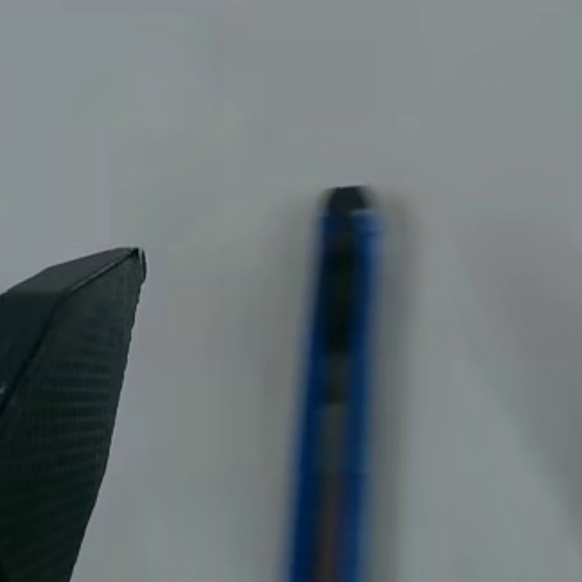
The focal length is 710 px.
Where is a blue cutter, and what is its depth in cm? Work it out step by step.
Pixel: (335, 412)
Endpoints: (301, 414), (367, 418)
Span in the image = √((367 - 301)² + (418 - 414)²) = 66 px
Actual span ≈ 1.5 cm
Distance from the camera = focal length · actual span / span in the image = 710 · 1.5 / 66 = 16.1 cm
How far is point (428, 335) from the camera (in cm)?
16.3
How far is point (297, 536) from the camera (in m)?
0.142
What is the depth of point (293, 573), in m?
0.138
